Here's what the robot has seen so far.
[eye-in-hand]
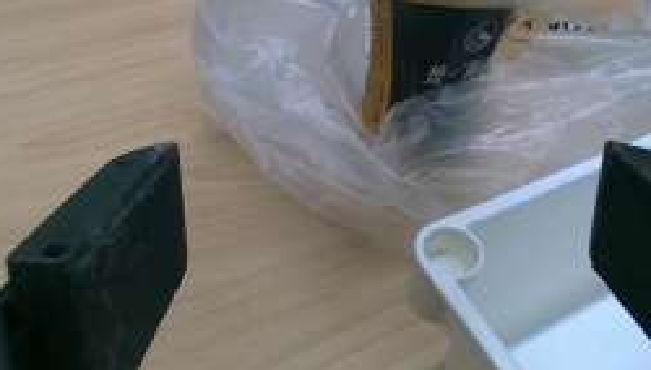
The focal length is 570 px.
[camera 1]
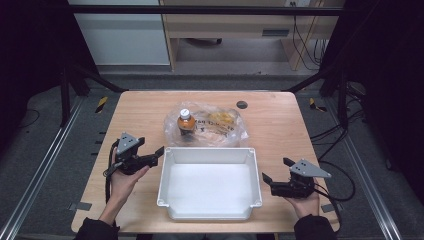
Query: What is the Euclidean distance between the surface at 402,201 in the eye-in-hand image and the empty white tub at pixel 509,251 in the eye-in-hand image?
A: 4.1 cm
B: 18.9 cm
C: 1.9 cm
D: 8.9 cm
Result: A
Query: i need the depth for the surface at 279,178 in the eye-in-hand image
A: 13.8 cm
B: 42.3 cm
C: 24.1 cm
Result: C
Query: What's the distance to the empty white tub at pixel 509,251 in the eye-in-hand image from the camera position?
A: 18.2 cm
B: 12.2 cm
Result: A
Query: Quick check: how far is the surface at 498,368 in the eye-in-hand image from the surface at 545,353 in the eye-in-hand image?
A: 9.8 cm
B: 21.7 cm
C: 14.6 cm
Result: A
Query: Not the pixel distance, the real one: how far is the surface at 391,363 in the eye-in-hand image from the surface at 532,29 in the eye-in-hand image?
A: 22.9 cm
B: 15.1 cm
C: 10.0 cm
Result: A
